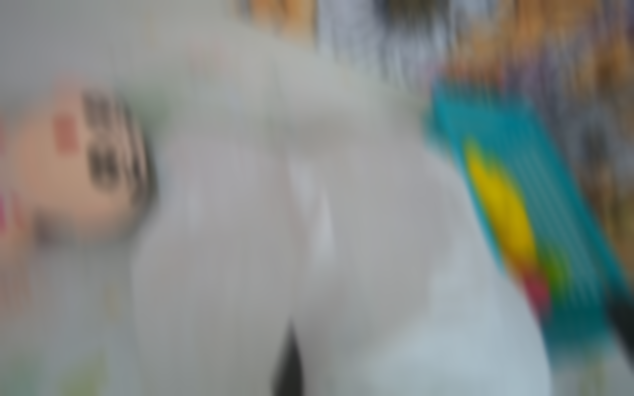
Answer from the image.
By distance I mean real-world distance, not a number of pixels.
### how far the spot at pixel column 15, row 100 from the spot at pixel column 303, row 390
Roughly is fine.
0.42 m.

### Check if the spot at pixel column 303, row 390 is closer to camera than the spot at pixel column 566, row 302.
Yes.

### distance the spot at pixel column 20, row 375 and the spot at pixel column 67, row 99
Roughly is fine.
0.21 m.

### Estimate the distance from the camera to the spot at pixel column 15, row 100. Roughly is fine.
0.29 m.

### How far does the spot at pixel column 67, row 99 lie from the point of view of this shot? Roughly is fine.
0.22 m.

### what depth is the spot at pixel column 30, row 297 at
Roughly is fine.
0.23 m.

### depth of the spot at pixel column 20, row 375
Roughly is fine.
0.21 m.

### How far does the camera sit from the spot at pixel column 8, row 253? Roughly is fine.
0.21 m.

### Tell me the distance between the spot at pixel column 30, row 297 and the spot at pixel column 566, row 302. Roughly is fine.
0.68 m.

